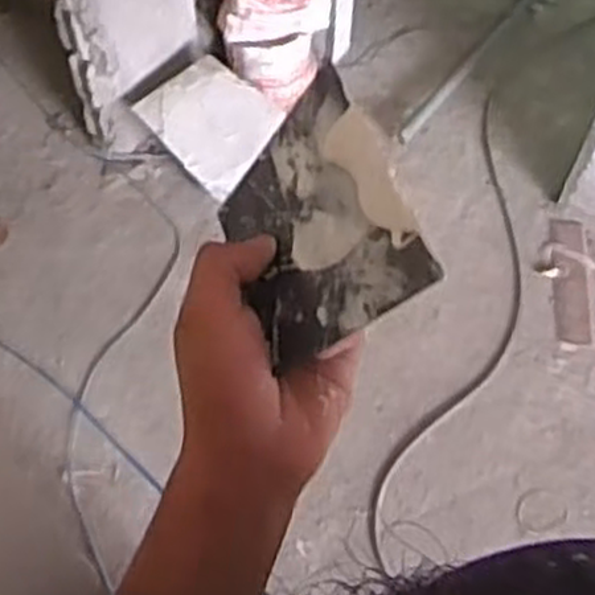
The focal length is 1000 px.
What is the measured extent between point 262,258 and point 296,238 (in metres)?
0.019

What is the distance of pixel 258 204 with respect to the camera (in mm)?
507

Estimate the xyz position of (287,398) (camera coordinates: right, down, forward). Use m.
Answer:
(-0.005, 0.048, 0.471)

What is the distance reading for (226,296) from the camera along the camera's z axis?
1.509 ft

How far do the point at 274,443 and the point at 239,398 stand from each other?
27 millimetres

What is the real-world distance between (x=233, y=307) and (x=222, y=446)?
0.063 metres

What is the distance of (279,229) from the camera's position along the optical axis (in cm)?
48.8

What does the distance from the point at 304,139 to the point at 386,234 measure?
0.293 ft

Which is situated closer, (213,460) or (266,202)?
(213,460)

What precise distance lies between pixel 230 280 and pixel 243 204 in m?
0.067

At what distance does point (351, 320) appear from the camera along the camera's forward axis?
0.436 metres

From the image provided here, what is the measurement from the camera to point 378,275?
0.433 metres

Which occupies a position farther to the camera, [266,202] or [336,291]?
[266,202]

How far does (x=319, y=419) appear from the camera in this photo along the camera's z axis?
0.469m

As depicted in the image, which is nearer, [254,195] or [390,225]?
[390,225]

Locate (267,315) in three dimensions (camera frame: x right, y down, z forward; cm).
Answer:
(-1.4, 0.9, 47.4)

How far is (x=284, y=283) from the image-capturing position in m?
0.475

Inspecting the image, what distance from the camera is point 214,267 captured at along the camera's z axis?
470 mm

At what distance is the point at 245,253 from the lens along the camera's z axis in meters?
0.476

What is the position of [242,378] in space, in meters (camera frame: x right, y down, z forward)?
(-0.025, 0.036, 0.444)

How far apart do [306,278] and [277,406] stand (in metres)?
0.062
